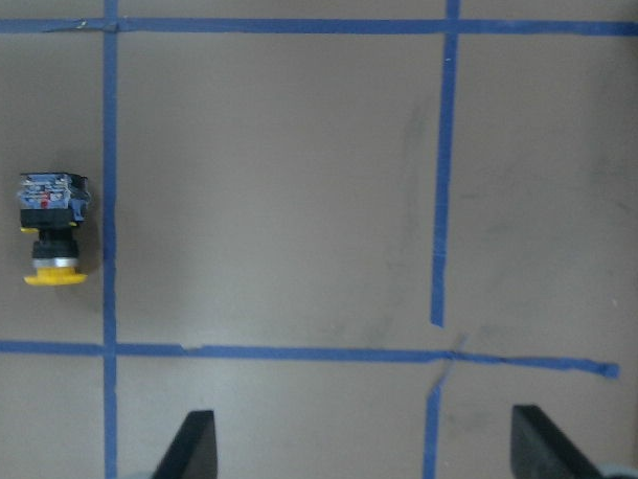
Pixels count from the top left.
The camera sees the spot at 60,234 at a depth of 0.330 metres.
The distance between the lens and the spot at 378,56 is 0.340 metres.
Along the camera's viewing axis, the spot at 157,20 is 0.343 metres out.
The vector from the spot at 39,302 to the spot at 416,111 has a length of 0.309 metres.
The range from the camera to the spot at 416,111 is 0.342 metres.
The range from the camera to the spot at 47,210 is 0.323 metres.
